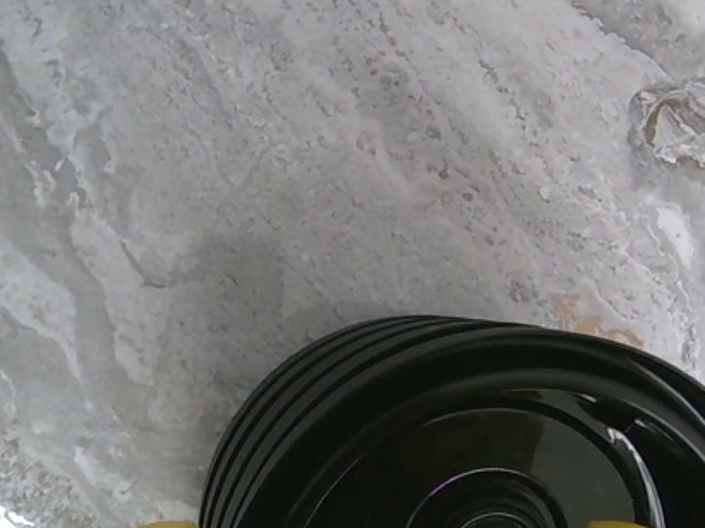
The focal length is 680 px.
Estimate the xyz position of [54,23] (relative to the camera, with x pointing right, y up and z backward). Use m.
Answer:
(-0.064, 0.052, -0.151)

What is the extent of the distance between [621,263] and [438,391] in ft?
0.341

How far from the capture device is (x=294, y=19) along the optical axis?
16.1cm

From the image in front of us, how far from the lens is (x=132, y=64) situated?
6.05 inches

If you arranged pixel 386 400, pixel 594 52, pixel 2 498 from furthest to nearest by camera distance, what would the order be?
pixel 594 52 → pixel 2 498 → pixel 386 400

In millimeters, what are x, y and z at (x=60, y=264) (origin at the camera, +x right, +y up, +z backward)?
(-64, 0, -149)

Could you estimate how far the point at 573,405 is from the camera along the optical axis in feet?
0.322

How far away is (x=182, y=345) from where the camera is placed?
15.4 cm

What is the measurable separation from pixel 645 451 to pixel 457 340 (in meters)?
0.035

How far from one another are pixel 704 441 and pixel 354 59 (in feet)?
0.371

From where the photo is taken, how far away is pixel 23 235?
0.148 meters

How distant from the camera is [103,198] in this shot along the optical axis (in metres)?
0.152

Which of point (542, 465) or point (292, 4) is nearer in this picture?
point (542, 465)

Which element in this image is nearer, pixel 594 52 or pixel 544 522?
pixel 544 522

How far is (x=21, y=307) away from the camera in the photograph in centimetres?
14.8

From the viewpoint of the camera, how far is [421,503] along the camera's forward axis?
0.309ft

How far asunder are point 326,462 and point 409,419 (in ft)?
0.042

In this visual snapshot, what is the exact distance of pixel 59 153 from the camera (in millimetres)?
150

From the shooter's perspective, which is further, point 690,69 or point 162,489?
point 690,69

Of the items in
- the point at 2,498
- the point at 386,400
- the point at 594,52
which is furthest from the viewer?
the point at 594,52

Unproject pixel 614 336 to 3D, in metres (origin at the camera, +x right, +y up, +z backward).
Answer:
(0.070, -0.019, -0.174)

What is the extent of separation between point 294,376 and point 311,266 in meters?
0.035

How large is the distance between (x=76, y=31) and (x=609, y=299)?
14.3 centimetres
